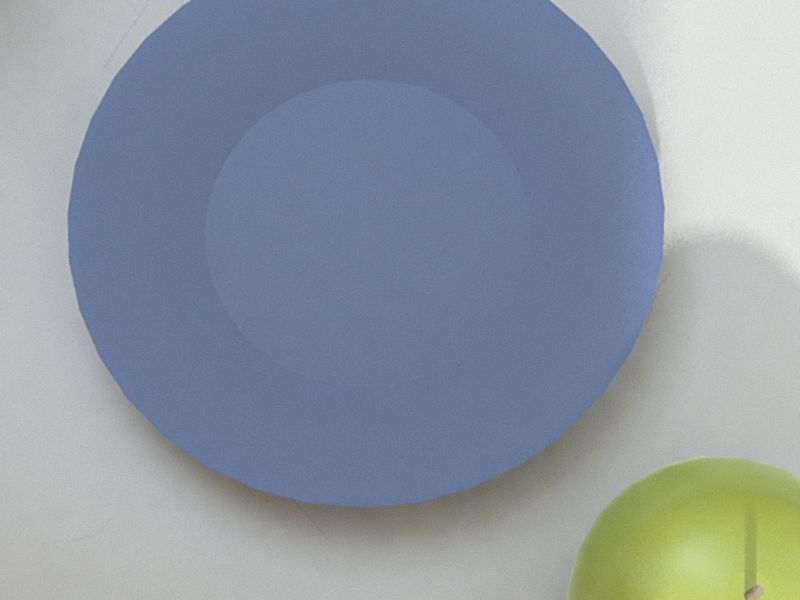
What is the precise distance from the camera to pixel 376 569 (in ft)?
1.40

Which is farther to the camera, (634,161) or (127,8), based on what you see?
(127,8)

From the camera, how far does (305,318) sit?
444 millimetres

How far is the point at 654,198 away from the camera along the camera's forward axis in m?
0.43

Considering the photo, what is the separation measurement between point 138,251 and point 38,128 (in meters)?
0.06

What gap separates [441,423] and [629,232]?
0.07 m

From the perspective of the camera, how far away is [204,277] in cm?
44.7

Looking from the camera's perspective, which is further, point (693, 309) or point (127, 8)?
point (127, 8)

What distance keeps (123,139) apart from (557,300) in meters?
0.13

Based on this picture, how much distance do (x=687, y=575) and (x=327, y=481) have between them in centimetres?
10.2

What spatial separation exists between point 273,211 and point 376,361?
53 mm

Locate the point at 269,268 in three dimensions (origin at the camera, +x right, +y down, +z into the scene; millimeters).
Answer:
(-36, -9, 448)

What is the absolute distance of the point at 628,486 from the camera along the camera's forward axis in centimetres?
39.0

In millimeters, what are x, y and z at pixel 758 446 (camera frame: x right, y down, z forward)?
(96, 39, 434)

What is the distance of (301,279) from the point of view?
0.45 metres

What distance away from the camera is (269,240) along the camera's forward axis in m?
0.45

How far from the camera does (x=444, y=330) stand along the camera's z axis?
1.448ft

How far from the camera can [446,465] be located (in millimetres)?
417

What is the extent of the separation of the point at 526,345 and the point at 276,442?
0.07 meters

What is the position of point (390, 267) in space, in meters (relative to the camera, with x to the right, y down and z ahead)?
(-0.003, -0.009, 0.447)
